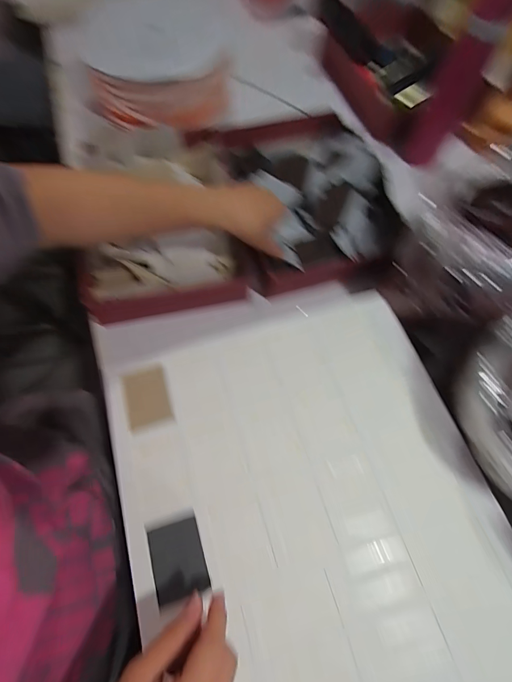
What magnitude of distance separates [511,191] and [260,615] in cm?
50.9

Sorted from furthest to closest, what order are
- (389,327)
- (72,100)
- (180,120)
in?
1. (72,100)
2. (180,120)
3. (389,327)

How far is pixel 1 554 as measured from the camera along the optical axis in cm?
22.1

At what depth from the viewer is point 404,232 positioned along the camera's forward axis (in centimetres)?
41.4

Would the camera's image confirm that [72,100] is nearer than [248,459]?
No

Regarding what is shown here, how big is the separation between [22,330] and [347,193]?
1175 millimetres

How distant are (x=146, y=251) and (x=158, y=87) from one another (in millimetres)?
289

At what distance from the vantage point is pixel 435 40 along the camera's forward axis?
24.88 inches

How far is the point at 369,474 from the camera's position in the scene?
1.112 feet

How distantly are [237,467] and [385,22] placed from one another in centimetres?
91.6

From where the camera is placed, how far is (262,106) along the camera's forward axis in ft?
2.156

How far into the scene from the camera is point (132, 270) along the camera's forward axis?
0.430 meters

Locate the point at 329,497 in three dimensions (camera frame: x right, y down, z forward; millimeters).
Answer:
(74, 158, 337)

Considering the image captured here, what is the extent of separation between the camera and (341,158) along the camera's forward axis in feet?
1.710

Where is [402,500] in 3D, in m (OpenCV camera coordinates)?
(0.142, 0.155, 0.327)

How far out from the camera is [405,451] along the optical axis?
13.54 inches

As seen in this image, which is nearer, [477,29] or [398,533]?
[398,533]

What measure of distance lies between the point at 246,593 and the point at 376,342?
11.36 inches

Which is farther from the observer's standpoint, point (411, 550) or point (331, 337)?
point (331, 337)

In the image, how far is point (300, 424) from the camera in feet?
1.156

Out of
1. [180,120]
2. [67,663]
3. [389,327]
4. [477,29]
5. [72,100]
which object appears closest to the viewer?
[67,663]

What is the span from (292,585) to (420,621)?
0.110m

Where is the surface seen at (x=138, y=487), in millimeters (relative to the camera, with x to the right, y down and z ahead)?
(-116, 145, 329)
